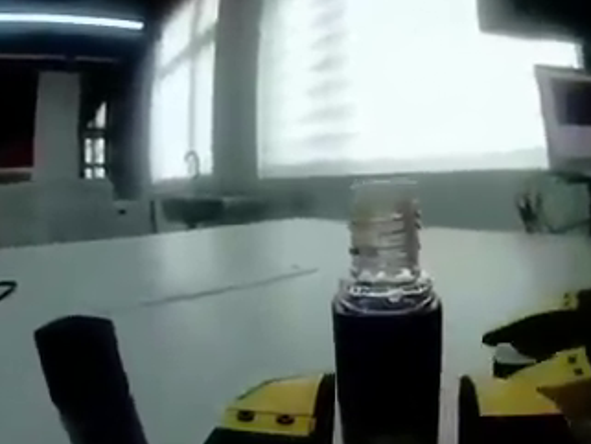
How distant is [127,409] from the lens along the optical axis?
11.2cm

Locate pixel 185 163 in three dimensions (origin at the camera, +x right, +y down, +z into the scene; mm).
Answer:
(-942, -482, 3186)

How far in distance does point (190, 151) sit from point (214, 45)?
863 mm

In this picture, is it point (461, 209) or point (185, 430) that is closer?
point (185, 430)

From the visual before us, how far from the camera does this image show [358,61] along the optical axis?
1.595 meters

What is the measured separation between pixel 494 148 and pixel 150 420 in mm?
1227

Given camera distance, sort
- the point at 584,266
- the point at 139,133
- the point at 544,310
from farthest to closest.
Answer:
the point at 139,133, the point at 584,266, the point at 544,310

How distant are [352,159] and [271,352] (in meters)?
1.450

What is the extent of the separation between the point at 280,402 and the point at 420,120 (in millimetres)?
1417

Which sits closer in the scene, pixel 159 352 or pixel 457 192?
pixel 159 352

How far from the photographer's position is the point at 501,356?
0.582ft

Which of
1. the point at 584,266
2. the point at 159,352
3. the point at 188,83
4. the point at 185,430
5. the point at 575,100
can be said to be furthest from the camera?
the point at 188,83

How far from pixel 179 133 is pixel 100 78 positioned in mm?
2146

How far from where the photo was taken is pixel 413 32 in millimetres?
1342

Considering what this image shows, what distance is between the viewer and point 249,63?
7.628 feet

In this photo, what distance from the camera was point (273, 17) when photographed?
2104 millimetres

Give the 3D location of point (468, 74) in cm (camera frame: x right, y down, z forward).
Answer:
(57.3, -51.0, 117.4)

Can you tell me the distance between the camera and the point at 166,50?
360.8 cm

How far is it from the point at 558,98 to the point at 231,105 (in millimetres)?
2162

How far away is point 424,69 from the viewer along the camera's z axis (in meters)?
1.320

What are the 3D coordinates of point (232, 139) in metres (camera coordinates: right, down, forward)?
(-0.426, -0.540, 2.538)

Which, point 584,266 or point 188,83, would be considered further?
point 188,83

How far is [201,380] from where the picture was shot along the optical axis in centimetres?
26.7
